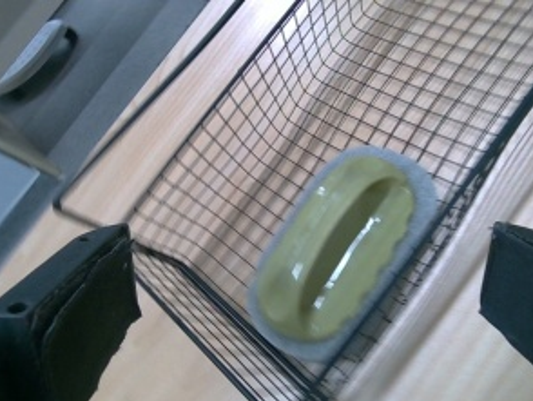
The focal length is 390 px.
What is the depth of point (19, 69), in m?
1.455
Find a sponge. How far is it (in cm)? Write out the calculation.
Location: (345, 240)
Edges: (273, 345), (403, 156)
Span in pixels = √((403 - 273)² + (345 - 156)²) = 229 px
Actual span ≈ 13.5 cm
Depth = focal length · actual span / span in pixels = 390 · 13.5 / 229 = 23.0 cm
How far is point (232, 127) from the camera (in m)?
0.324
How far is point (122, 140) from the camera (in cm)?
37.7
